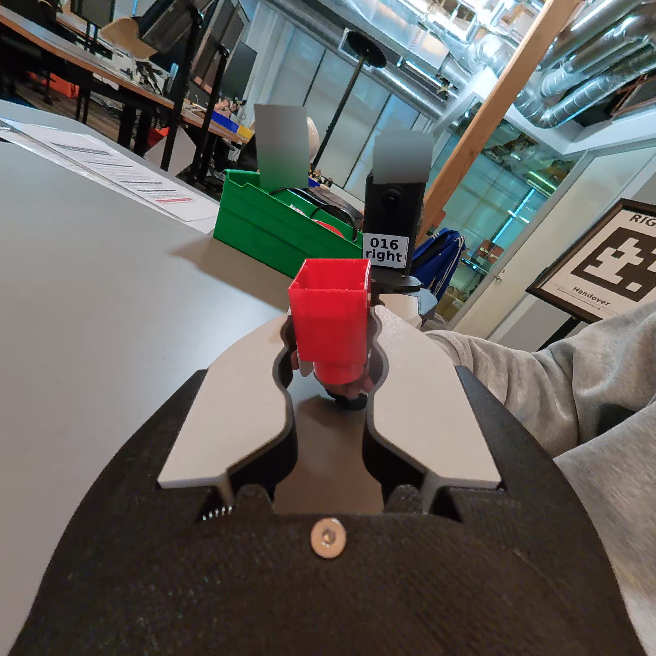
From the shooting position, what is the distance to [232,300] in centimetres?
35.1

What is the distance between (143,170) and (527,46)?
2.982 m

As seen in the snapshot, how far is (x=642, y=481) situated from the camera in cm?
22.8

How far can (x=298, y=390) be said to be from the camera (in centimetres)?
27.6

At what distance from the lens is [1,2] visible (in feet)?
7.541

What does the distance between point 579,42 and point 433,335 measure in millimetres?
3147

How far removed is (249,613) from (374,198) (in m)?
0.245

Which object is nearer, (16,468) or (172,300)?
(16,468)

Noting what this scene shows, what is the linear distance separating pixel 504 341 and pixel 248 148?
327.0cm

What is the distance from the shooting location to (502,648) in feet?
0.124

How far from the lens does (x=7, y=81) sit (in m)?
2.219

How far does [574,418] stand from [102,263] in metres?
0.514

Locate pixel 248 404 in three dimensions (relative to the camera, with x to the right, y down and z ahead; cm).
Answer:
(-2.1, 2.0, 8.0)

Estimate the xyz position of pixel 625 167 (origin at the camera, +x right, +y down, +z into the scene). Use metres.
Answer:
(2.661, -1.436, 2.656)

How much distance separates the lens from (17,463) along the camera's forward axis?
0.135 meters

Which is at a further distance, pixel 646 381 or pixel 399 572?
pixel 646 381

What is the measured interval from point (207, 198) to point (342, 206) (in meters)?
1.249

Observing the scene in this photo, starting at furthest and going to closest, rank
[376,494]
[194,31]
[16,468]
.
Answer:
[194,31]
[376,494]
[16,468]

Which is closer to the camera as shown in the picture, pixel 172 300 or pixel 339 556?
pixel 339 556

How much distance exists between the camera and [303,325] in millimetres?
127

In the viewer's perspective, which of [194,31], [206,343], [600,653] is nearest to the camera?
[600,653]

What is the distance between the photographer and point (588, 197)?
2926 mm

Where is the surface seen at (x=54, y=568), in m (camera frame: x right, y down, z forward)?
(-0.046, 0.040, 0.050)
